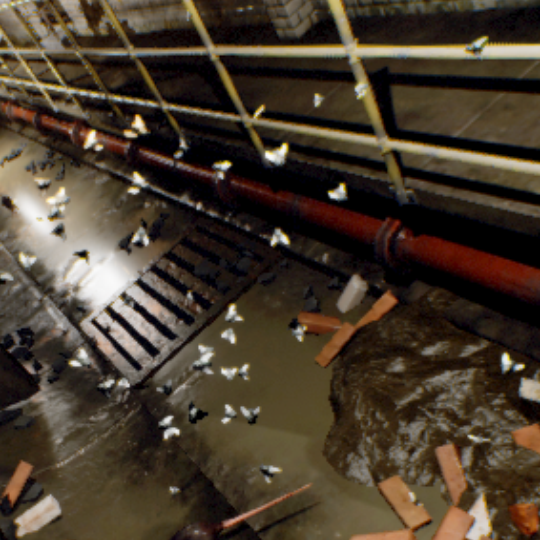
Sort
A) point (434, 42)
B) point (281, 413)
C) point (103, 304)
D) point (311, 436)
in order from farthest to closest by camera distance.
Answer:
point (103, 304) > point (434, 42) > point (281, 413) > point (311, 436)

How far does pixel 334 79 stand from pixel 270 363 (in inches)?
78.4

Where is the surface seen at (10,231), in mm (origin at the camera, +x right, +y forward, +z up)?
(-3785, 8691, 549)

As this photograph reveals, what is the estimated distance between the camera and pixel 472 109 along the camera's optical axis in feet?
11.9

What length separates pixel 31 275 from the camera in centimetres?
726

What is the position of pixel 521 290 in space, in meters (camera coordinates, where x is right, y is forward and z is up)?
(1.18, 3.23, -0.14)

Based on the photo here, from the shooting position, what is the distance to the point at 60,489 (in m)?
3.84

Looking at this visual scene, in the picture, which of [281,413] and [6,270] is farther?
[6,270]

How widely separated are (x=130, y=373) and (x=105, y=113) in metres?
3.21

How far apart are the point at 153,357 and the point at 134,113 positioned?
2.65m

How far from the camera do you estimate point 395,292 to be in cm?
413

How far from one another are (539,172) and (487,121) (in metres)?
0.96

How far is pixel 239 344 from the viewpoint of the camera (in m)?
4.60

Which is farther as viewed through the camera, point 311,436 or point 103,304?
point 103,304

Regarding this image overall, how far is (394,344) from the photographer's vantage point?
3.83 meters

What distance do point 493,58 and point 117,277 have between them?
14.8ft

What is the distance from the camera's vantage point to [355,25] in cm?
519

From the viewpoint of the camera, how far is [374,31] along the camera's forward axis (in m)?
4.95

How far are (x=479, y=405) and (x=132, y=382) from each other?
2.60 meters

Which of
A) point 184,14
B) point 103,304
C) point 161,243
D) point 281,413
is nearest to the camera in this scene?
point 281,413

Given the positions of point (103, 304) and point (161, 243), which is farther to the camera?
point (161, 243)

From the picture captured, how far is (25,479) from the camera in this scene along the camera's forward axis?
3684mm

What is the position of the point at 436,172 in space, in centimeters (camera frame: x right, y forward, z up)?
(78, 336, 43)
